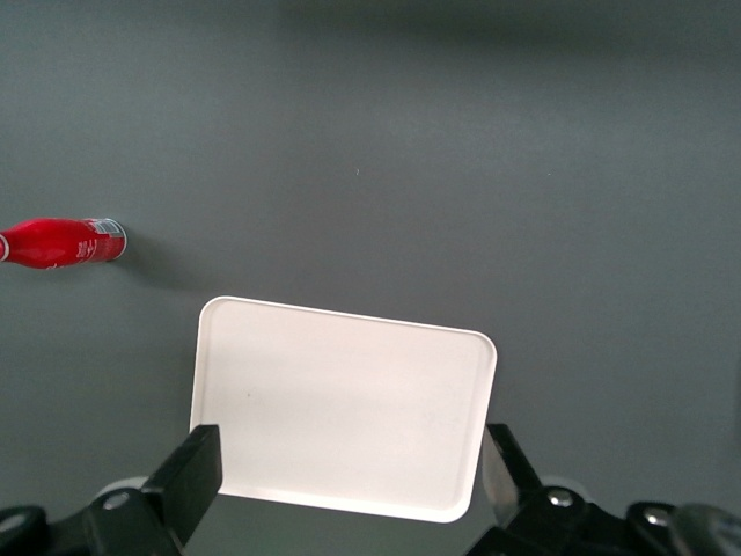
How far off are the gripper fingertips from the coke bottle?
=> I estimate 34 cm.
